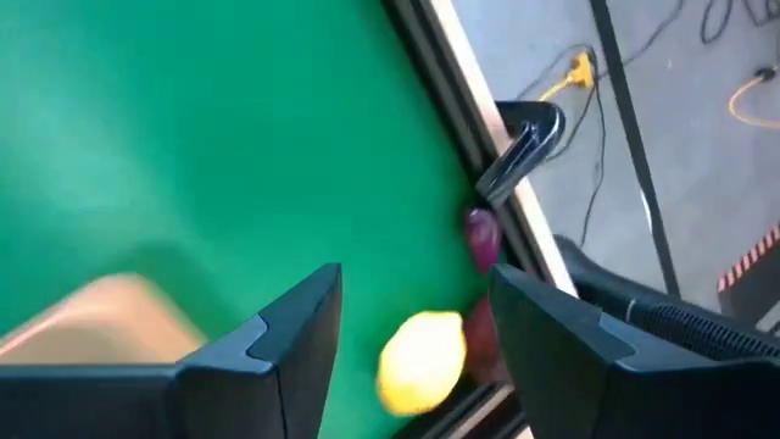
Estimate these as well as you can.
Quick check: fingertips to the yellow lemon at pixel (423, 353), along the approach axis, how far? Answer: The yellow lemon at pixel (423, 353) is 11.4 cm ahead.
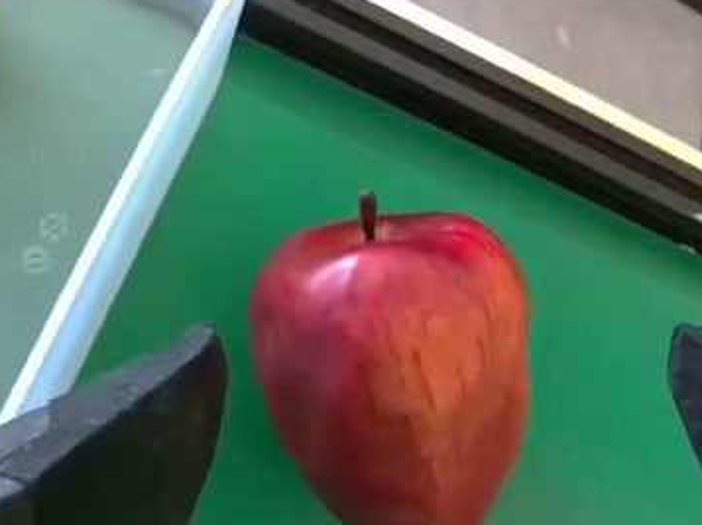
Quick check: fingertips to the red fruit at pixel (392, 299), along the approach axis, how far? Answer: The red fruit at pixel (392, 299) is 1.9 cm ahead.
